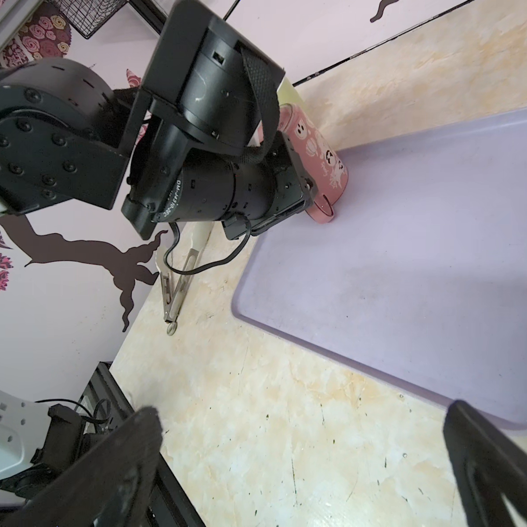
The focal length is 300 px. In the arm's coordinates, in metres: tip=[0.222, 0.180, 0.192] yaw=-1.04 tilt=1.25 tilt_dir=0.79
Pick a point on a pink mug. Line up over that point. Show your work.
Pink mug: pixel (316, 150)
Where the gripper would land: (464, 474)
Offset right in the picture: about -0.045 m
Offset up in the picture: about 0.289 m
Picture right, in the arm's axes = (cos(yaw), sin(yaw)) = (cos(-1.04), sin(-1.04)) = (0.506, -0.862)
Picture up, in the arm's axes = (-sin(yaw), cos(yaw)) = (0.862, 0.506)
Move = offset right * picture right + offset up * picture up = -0.045 * (0.506, -0.862) + 0.289 * (0.862, 0.506) = (0.226, 0.185) m
Target = tip + move = (0.222, 0.180) + (0.226, 0.185) = (0.448, 0.365) m
Distance to move = sqrt(0.226^2 + 0.185^2) = 0.292 m
Lined up to begin with (within 0.02 m)? 0.292 >= 0.02, so no
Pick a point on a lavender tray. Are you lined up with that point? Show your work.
Lavender tray: pixel (440, 273)
Where the gripper would land: (464, 474)
Offset right in the picture: about 0.027 m (measured parallel to the ground, though from here the point appears left of the landing spot)
Offset up in the picture: about 0.145 m
Picture right, in the arm's axes = (cos(yaw), sin(yaw)) = (cos(-1.04), sin(-1.04)) = (0.506, -0.862)
Picture up, in the arm's axes = (-sin(yaw), cos(yaw)) = (0.862, 0.506)
Move = offset right * picture right + offset up * picture up = 0.027 * (0.506, -0.862) + 0.145 * (0.862, 0.506) = (0.139, 0.050) m
Target = tip + move = (0.222, 0.180) + (0.139, 0.050) = (0.361, 0.230) m
Distance to move = sqrt(0.139^2 + 0.050^2) = 0.148 m
Lined up (within 0.02 m)? 0.148 >= 0.02, so no
